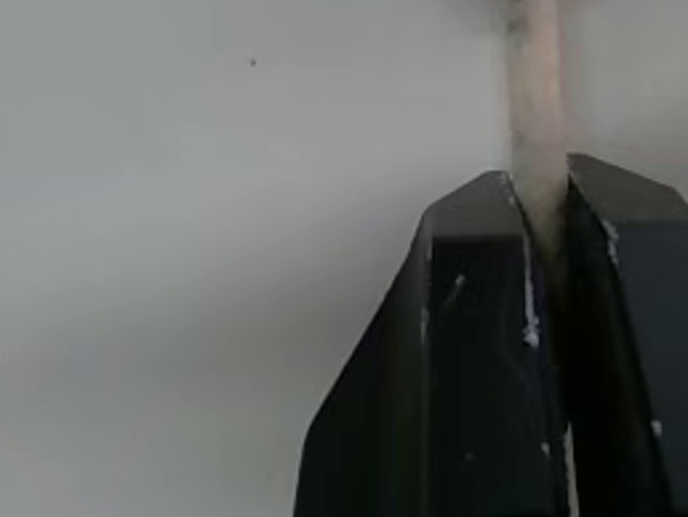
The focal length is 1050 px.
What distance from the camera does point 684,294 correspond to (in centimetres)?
7.1

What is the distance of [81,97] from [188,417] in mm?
34

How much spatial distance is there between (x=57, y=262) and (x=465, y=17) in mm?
47

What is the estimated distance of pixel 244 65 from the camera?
10.6 cm

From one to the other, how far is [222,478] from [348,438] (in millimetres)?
34

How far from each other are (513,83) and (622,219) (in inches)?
1.10

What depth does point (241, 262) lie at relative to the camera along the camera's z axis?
104 millimetres

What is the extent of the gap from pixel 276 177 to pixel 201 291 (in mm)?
13

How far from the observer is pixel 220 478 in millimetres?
102

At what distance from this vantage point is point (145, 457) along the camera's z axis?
103 millimetres

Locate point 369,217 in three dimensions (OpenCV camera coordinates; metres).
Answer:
(0.003, -0.004, 0.103)

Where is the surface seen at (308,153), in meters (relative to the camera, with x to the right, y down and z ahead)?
(-0.003, -0.011, 0.104)

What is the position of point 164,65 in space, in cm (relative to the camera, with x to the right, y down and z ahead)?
(-1.8, -2.0, 10.7)

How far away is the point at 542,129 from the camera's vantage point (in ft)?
0.333

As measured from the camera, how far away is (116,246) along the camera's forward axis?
10.5 centimetres

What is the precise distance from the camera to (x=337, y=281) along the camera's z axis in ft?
0.336

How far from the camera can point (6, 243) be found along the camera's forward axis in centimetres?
10.6
